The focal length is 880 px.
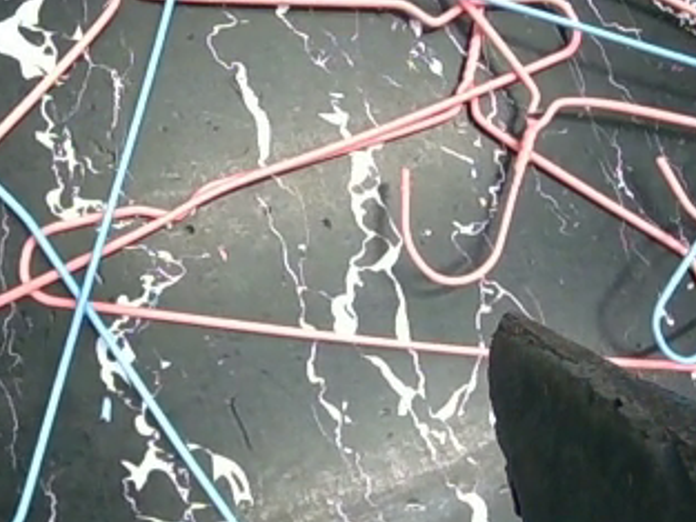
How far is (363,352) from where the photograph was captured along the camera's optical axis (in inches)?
16.16

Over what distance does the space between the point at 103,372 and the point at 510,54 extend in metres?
0.242

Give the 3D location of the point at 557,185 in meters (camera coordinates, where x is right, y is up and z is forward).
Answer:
(0.101, 0.038, 0.442)

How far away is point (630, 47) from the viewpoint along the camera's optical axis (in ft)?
1.505

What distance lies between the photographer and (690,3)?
0.469 metres

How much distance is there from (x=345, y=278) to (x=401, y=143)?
0.071 m

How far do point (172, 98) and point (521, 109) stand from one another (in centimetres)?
17.2

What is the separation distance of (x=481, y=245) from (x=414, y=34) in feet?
0.355

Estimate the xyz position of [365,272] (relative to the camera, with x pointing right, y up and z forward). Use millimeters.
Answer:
(7, -5, 414)

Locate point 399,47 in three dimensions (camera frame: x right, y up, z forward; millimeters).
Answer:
(24, 105, 428)

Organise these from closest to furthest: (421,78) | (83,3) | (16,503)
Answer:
(16,503) < (83,3) < (421,78)

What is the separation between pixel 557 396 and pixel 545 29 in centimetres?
36.1

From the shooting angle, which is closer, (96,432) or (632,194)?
(96,432)

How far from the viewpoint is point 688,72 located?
18.35 inches

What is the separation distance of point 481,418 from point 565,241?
9.6 cm

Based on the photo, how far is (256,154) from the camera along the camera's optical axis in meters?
0.406

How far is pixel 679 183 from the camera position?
43.9 centimetres

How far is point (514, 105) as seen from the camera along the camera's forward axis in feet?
1.446

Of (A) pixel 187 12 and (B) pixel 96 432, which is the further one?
(A) pixel 187 12

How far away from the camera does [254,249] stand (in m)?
0.402

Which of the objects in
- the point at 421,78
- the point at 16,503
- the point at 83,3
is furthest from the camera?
the point at 421,78

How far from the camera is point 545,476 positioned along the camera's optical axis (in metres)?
0.126

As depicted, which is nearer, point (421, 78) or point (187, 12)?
point (187, 12)
